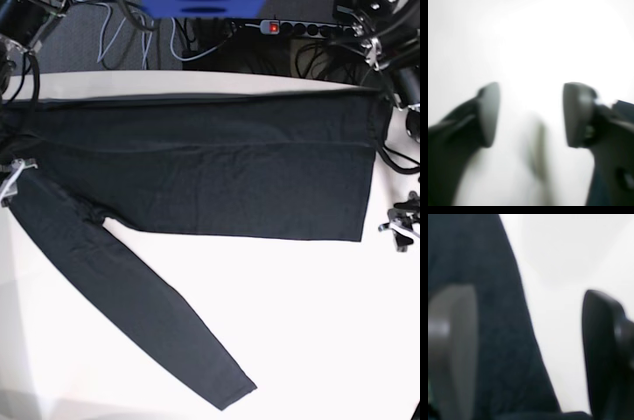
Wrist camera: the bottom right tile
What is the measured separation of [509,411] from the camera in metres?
0.219

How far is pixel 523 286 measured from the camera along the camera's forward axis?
0.224m

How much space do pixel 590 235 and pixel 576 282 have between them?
0.037 meters

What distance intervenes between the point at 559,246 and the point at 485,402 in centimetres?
12.0

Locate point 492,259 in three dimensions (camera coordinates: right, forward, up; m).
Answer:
(-0.025, 0.217, 0.037)

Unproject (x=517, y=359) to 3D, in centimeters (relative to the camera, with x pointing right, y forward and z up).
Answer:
(-0.9, 22.3, -3.0)

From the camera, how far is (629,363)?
0.280 feet

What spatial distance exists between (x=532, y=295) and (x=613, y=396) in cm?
14.4

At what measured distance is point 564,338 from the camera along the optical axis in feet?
0.781

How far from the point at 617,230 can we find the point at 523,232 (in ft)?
0.254

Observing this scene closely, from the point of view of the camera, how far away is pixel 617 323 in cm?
9.2

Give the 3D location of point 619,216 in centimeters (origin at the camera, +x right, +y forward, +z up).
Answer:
(6.8, 25.5, 7.6)

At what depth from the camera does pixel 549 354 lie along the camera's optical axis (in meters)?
0.233

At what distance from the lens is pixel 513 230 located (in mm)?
223

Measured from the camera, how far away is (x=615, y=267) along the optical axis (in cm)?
25.4

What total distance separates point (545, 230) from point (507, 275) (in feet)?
0.140

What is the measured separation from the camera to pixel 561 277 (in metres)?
0.237
